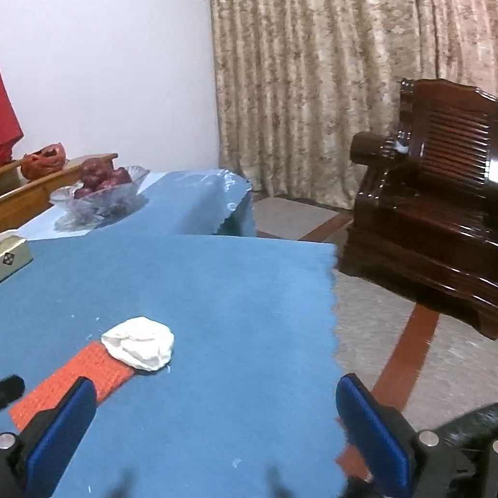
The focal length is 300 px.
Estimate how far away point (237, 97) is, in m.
2.068
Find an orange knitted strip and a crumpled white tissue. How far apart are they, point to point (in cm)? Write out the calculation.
Orange knitted strip: at (88, 364), depth ≈ 27.6 cm
Crumpled white tissue: at (140, 342), depth ≈ 26.4 cm
Difference in the image plane ≈ 6.6 cm
Depth difference = 27.6 - 26.4 = 1.2 cm
Total distance = √(difference in the image plane² + depth difference²) = √(6.6² + 1.2²) = 6.7 cm
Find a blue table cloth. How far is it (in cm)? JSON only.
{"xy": [217, 301], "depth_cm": 36.3}
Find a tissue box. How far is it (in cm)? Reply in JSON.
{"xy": [4, 258], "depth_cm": 47.6}
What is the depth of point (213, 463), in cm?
19.8
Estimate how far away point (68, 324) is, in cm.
35.3
